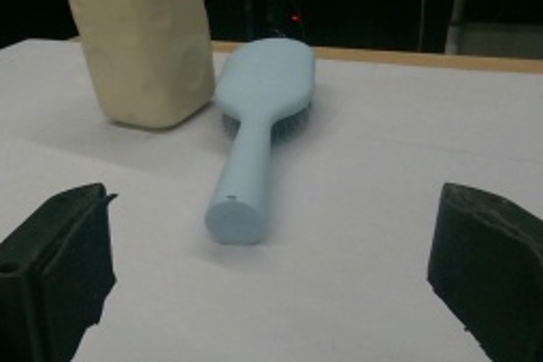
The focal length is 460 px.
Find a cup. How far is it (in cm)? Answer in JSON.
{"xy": [139, 9], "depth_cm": 30.3}
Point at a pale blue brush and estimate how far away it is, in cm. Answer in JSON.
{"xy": [267, 77], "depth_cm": 32.2}
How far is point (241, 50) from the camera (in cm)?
36.5
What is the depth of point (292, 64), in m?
0.34
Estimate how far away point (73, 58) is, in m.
0.56
